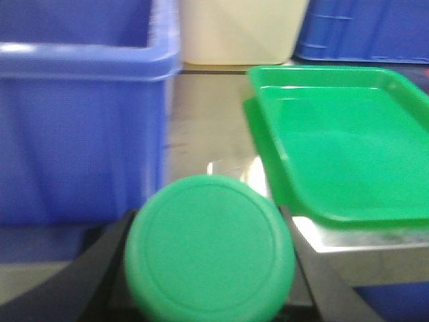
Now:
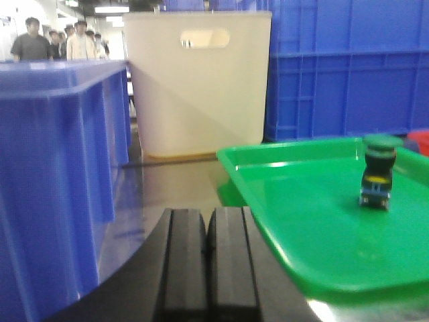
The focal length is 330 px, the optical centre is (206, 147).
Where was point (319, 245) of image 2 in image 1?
[320, 172]
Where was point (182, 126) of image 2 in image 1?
[218, 37]
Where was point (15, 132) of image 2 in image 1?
[127, 99]
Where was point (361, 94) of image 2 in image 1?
[398, 20]
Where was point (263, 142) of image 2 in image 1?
[291, 60]
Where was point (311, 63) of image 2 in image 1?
out of view
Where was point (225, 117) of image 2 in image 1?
[260, 32]
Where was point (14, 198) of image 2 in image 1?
[122, 139]
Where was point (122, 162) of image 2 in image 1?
hidden
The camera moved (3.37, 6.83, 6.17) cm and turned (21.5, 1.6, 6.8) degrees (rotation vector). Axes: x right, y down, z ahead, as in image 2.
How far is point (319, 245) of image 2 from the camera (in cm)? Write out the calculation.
Same point in image 1: (320, 172)
Lens distortion: small
Corrected for the turn = (320, 172) rotated by (-21.5, -1.6, -6.8) degrees = (330, 290)
Disparity in y = 290 − 245 = 45 px
Pixels from centre = 290 − 147 = 143 px
Depth = (focal length × move down − pixels from centre × move ahead) / disparity = (330 × 6.83 − 143 × 6.17) / 45 = (2253.9 − 882.31) / 45 = 1371.59 / 45 = 30.5 cm
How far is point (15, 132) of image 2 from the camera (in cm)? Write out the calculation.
Same point in image 1: (127, 99)
Lens distortion: small
Corrected for the turn = (127, 99) rotated by (-21.5, -1.6, -6.8) degrees = (118, 235)
Disparity in x = 118 − 15 = 103 px
Pixels from centre = 118 − 206 = -88 px
Depth = (focal length × move right − pixels from centre × move ahead) / disparity = (330 × 3.37 − (-88) × 6.17) / 103 = (1112.1 − (-542.96)) / 103 = 1655.06 / 103 = 16.1 cm
